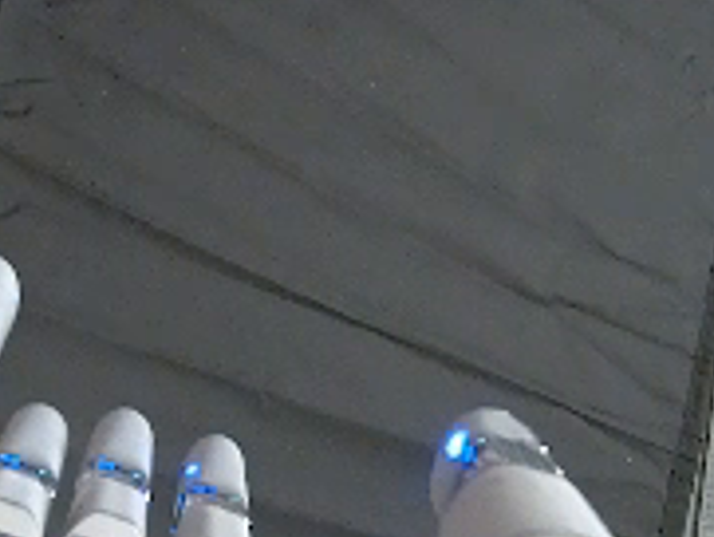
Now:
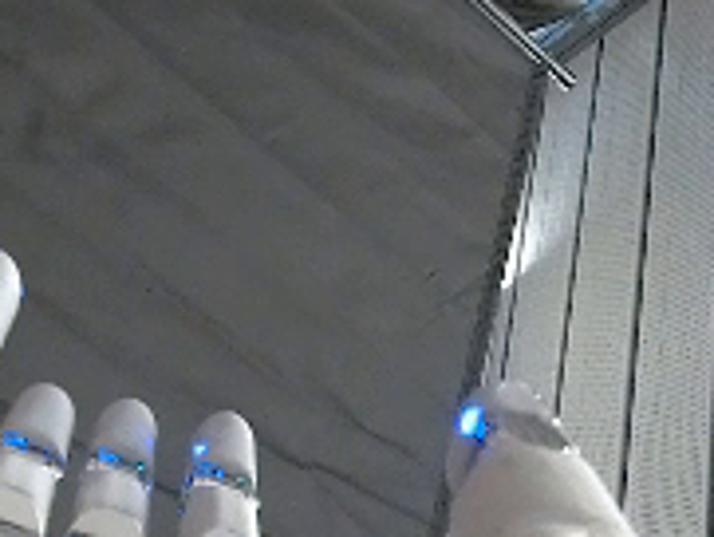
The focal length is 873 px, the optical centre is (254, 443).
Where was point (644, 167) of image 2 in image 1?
out of view
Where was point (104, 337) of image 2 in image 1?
[323, 182]
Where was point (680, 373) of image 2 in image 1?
out of view
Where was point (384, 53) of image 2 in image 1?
out of view
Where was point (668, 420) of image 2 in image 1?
out of view
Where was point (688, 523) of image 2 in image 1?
out of view
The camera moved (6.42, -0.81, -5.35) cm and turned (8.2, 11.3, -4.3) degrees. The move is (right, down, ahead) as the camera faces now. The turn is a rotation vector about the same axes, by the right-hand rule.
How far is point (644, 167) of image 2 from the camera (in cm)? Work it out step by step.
Match in image 1: out of view, so can't triangulate
Estimated depth ~ 213.3 cm
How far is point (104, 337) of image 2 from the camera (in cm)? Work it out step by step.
Match in image 1: (323, 182)
Lens distortion: small, but non-square pixels can throw off triangulation
Estimated depth ~ 86.3 cm
